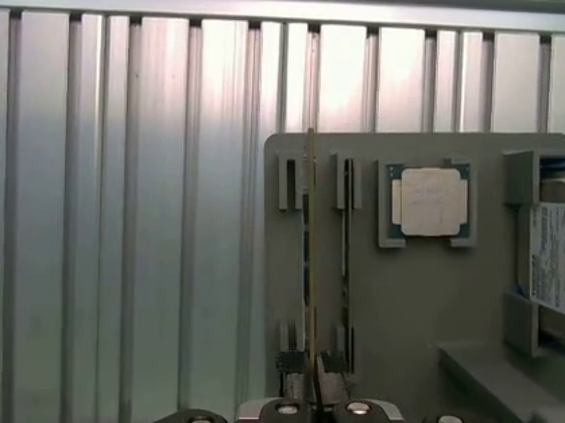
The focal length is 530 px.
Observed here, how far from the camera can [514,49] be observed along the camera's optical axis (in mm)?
361

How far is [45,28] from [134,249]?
0.160 meters

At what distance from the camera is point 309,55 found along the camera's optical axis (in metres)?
0.360

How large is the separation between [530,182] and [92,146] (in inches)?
11.12

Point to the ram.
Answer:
(313, 280)

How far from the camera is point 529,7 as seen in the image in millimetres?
364

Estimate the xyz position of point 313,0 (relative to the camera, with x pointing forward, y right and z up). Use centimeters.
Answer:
(35.8, 2.1, 14.3)

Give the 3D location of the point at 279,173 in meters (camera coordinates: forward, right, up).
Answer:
(0.330, -0.002, 0.024)

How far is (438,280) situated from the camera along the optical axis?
35.6 cm

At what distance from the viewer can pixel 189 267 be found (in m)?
0.360

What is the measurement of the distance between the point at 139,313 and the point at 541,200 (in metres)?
0.268

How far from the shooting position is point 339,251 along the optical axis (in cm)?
35.4

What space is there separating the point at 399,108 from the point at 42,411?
1.048ft

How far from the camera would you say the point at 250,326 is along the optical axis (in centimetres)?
36.2

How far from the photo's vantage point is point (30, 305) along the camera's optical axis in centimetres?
35.8
